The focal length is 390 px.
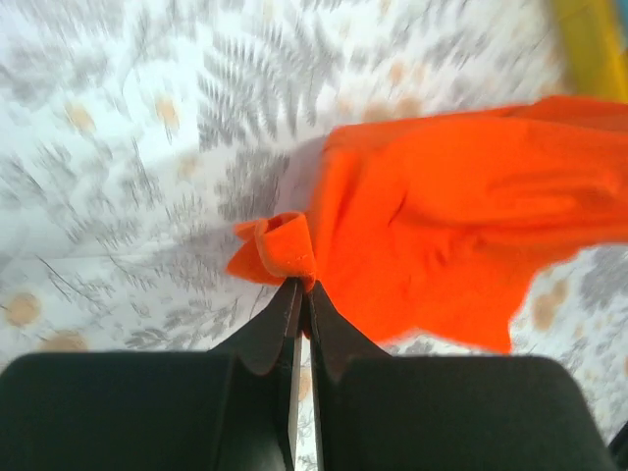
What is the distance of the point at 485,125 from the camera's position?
10.24 inches

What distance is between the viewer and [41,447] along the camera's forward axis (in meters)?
0.029

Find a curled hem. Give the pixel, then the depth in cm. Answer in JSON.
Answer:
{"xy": [280, 250], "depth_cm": 14.1}

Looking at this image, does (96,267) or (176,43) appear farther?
(176,43)

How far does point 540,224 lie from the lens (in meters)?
0.315

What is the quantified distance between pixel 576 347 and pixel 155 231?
538mm

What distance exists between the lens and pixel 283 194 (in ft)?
1.075

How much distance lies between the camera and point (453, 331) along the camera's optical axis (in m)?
0.319

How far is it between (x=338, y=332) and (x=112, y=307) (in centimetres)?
23.3

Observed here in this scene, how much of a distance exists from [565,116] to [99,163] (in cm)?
35.6

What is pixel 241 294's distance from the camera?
311 millimetres

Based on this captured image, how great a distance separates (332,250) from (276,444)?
0.568ft

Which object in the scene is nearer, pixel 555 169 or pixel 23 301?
pixel 23 301

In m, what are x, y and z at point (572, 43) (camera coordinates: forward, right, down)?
(0.473, 0.332, -0.243)

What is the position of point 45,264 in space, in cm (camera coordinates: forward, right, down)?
(25.4, -17.4, 1.7)

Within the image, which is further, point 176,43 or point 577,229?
point 577,229

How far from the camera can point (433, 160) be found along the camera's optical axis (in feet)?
0.835

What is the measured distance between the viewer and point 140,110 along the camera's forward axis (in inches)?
11.04
